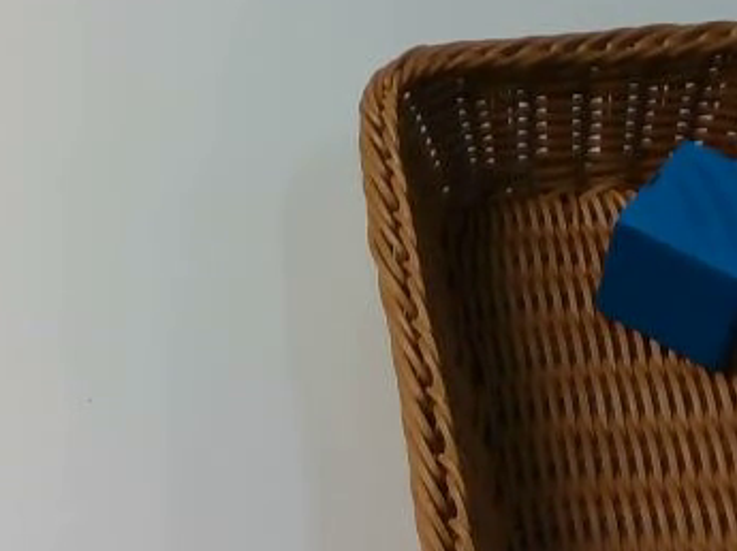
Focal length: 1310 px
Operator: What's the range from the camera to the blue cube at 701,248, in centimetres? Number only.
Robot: 45.2
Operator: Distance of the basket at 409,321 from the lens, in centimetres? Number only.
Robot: 42.8
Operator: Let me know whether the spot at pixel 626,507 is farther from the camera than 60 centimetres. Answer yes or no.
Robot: No.
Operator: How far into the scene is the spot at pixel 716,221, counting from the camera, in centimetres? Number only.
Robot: 46.0
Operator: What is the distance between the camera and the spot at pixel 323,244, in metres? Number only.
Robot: 0.542
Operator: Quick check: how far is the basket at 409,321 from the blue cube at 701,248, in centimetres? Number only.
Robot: 10.5
